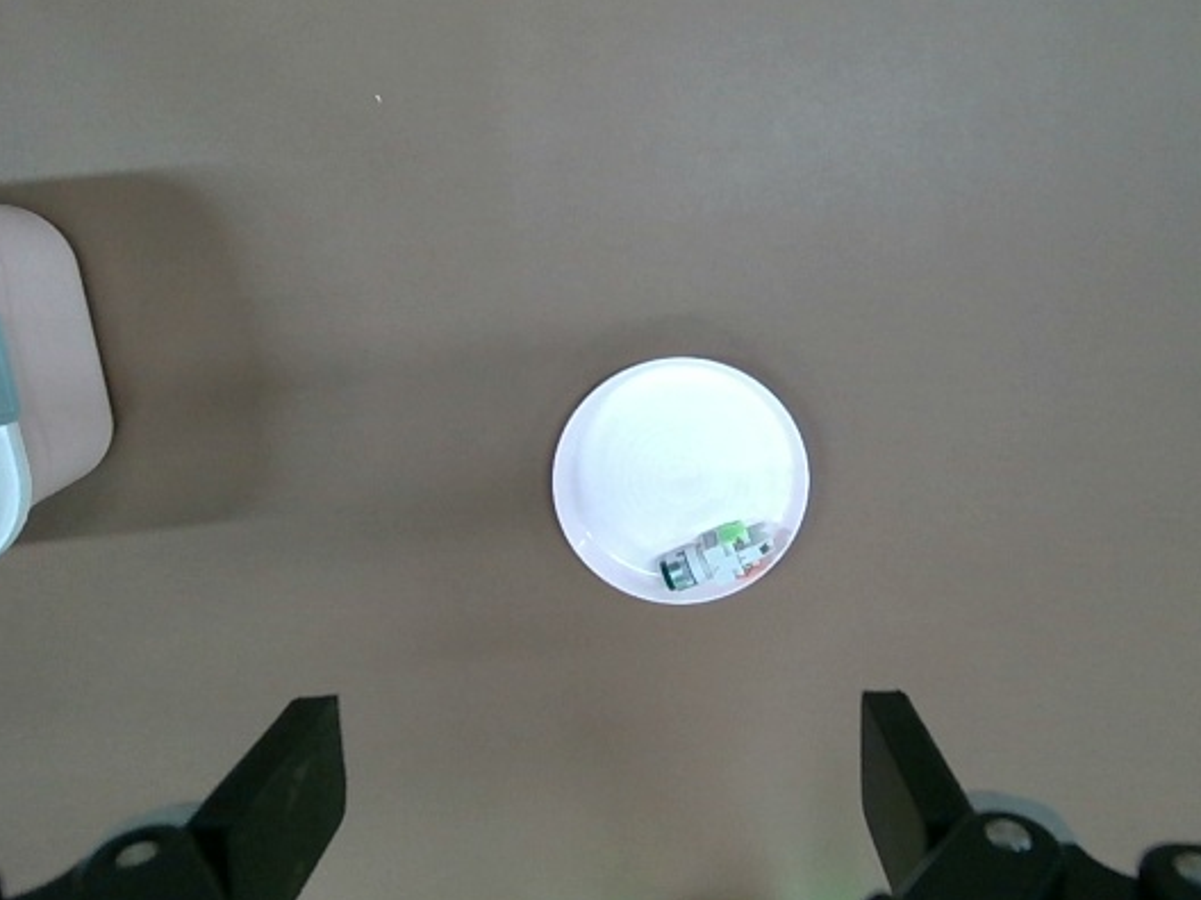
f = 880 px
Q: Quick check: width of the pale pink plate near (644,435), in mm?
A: Looks like 187 mm.
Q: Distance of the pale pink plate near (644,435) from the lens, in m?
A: That's 0.638 m.
